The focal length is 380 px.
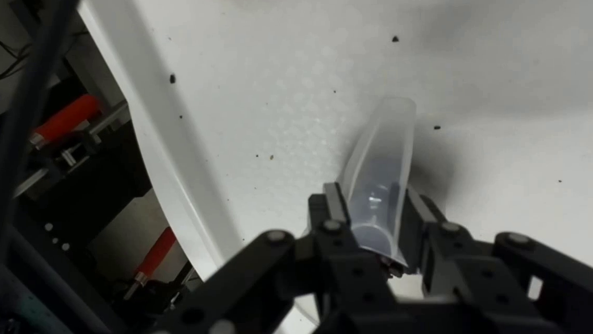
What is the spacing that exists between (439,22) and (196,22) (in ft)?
0.45

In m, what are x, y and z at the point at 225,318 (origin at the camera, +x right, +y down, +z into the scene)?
(-0.016, 0.034, 0.086)

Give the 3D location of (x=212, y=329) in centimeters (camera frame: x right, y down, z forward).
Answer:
(-1.8, 3.5, 8.3)

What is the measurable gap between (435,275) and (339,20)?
5.32 inches

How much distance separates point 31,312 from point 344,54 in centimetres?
41.3

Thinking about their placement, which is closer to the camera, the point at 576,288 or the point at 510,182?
the point at 576,288

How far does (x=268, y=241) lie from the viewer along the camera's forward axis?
116 millimetres

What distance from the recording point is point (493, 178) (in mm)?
225

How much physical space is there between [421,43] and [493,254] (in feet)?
0.37

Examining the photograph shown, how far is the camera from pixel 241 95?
24.9 cm

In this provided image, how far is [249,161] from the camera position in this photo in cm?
28.3

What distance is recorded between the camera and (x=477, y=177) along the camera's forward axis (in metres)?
0.23

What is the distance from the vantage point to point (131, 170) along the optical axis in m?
0.51

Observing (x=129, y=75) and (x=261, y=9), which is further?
(x=129, y=75)

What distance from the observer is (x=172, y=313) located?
0.288 feet

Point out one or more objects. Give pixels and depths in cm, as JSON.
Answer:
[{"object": "jar", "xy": [379, 167], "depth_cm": 16.8}]

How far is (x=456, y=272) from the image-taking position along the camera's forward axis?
0.10 meters

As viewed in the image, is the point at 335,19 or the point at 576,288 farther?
the point at 335,19
